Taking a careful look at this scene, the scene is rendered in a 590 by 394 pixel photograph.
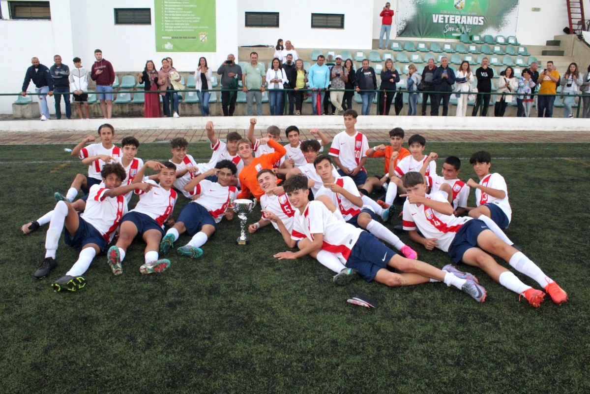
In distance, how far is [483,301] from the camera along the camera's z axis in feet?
12.2

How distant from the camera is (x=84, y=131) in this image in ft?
41.6

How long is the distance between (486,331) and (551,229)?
2.71 meters

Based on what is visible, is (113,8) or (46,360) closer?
(46,360)

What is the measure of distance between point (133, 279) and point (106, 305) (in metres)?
0.48

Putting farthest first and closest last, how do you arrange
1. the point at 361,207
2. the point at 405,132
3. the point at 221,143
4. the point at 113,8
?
1. the point at 113,8
2. the point at 405,132
3. the point at 221,143
4. the point at 361,207

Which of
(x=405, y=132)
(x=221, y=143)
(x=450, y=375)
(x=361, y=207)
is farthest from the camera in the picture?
(x=405, y=132)

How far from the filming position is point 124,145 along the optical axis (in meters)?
5.82

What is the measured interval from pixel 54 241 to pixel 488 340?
3727 millimetres

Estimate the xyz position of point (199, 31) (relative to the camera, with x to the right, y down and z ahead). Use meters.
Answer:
(-3.27, -5.68, 16.17)

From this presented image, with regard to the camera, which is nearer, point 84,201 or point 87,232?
point 87,232

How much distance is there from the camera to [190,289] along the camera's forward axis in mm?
3982

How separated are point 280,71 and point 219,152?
7.31 meters

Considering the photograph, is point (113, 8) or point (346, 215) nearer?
point (346, 215)

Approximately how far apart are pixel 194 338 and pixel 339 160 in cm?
424

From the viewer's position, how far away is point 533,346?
3.15 m

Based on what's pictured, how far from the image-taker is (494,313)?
3562 mm

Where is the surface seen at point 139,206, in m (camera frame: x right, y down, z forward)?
(-1.68, 0.10, 5.07)

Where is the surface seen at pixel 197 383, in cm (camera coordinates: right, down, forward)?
(-59, 112, 282)

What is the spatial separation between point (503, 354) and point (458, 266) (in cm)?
140

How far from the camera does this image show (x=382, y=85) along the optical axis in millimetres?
13695

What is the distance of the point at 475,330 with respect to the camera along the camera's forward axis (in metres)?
3.35

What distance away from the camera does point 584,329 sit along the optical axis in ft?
11.0
